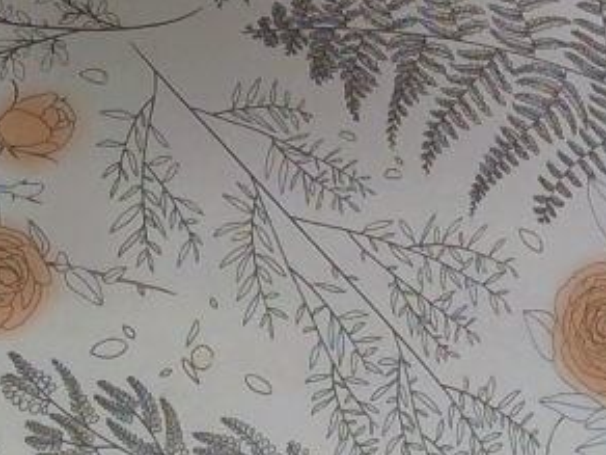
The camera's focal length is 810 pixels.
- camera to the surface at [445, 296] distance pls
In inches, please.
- From where the picture was taken, the surface at [445, 296] is about 9.2 inches away.
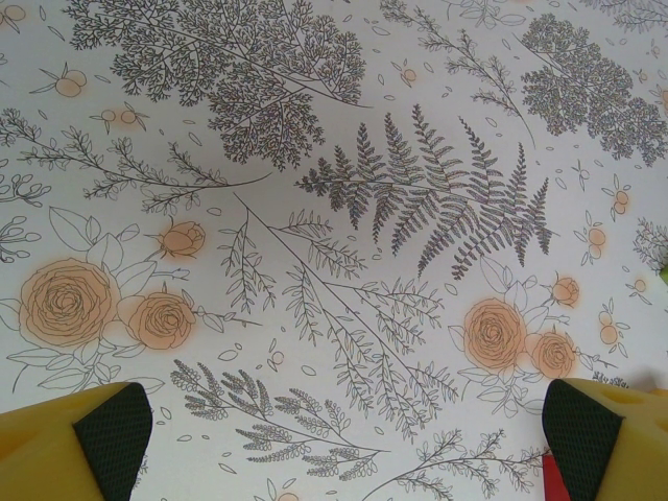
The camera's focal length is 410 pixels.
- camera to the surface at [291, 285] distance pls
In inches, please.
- From where the picture was taken, the surface at [291, 285] is about 8.1 inches away.
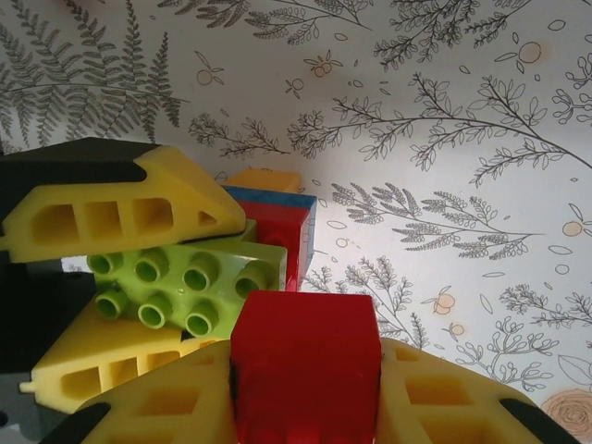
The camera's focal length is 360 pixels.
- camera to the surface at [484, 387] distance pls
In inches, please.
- From where the picture was taken, the surface at [484, 387] is about 2.6 inches away.
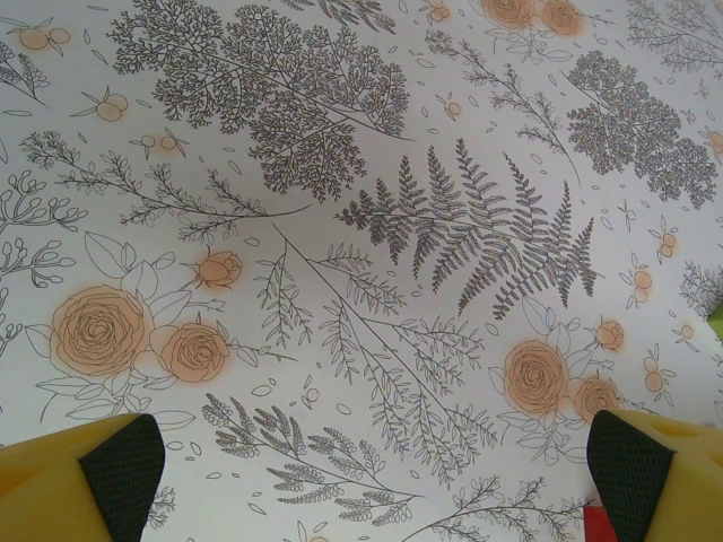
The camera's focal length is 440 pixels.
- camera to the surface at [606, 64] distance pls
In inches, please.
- From where the picture was taken, the surface at [606, 64] is about 11.7 inches away.
